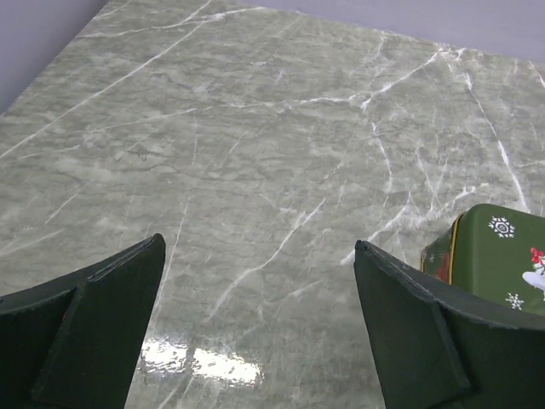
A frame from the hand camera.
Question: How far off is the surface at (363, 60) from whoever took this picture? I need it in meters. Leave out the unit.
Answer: 0.389

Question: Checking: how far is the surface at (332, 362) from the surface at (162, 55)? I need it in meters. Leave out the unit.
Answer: 0.337

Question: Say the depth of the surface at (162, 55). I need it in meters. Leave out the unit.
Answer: 0.356

